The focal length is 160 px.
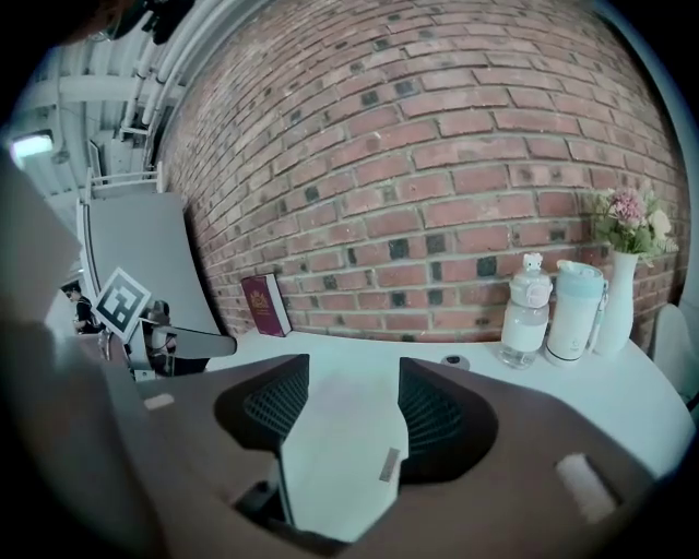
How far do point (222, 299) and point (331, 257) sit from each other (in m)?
0.76

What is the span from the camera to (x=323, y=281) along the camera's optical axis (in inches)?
17.38

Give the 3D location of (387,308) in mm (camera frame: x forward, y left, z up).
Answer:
(391, -84, -78)

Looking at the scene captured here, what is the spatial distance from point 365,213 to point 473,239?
0.750ft

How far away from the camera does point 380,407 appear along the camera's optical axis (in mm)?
239

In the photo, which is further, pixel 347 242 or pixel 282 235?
pixel 282 235

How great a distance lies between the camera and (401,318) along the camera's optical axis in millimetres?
384

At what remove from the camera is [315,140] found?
0.33 m

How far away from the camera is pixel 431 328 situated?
359 millimetres

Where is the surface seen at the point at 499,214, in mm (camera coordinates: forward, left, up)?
(240, -278, 117)

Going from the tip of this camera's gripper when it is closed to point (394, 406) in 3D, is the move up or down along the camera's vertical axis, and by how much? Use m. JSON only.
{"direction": "down", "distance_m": 0.171}

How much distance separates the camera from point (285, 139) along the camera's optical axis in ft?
1.16

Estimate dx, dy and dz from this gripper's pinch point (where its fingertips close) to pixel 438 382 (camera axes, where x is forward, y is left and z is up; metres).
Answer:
(-0.045, -0.045, 0.005)

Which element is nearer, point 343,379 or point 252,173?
point 343,379

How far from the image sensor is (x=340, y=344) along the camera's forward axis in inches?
17.28

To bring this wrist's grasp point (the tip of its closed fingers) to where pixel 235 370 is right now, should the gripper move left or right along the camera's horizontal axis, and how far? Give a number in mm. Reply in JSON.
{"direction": "left", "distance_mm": 45}

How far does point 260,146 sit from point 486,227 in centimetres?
63.4

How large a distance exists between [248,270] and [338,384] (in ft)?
1.69

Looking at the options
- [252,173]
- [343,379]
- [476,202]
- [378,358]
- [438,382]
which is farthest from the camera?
[252,173]

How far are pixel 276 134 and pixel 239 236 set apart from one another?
37.2 centimetres

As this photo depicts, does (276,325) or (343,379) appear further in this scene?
(276,325)

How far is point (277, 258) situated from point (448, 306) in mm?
486

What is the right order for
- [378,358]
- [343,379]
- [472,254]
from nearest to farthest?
[472,254]
[343,379]
[378,358]

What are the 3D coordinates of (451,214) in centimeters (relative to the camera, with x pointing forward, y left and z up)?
(27.9, -19.0, 11.9)

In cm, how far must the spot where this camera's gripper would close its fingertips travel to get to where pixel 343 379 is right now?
27.3

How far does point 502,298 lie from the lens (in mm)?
276

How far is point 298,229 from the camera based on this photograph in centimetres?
42.4
